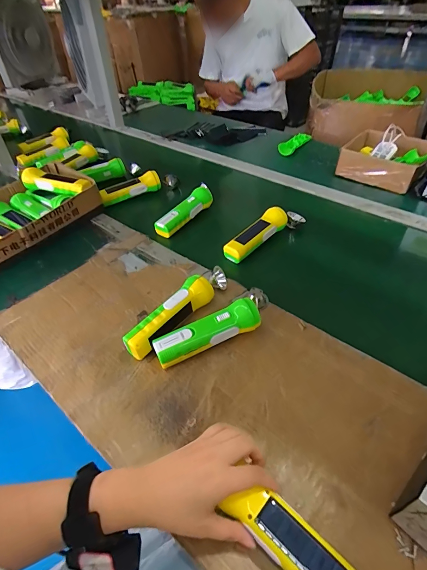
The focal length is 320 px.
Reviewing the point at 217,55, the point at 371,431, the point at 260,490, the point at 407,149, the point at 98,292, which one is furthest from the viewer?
the point at 217,55

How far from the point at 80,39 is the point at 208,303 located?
1.275 meters

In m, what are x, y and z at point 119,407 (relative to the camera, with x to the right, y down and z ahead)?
(-0.128, 0.166, 0.437)

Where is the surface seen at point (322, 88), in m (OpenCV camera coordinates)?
(0.581, -1.043, 1.740)

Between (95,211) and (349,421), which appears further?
(95,211)

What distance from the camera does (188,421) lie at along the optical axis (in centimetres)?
41.8

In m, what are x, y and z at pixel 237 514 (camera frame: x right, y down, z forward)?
(0.023, 0.222, 0.314)

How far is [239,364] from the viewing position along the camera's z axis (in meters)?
0.476

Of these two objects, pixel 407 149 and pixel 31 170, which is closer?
pixel 31 170

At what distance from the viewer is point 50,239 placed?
2.266 feet

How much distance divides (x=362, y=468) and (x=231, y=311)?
10.06 inches

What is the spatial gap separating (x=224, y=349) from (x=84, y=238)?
422 millimetres

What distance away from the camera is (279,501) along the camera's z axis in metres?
0.324

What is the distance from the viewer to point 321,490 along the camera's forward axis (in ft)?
1.185

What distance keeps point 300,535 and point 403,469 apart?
0.151m

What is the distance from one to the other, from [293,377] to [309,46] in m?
1.623

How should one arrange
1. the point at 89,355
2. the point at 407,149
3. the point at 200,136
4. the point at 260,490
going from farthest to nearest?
1. the point at 200,136
2. the point at 407,149
3. the point at 89,355
4. the point at 260,490

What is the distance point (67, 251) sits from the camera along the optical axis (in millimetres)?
691

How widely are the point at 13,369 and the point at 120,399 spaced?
96.4cm

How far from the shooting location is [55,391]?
0.461 m

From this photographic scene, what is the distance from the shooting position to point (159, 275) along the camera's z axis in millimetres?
625

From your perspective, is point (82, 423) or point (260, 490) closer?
point (260, 490)

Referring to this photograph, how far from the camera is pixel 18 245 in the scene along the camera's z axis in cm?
65.1
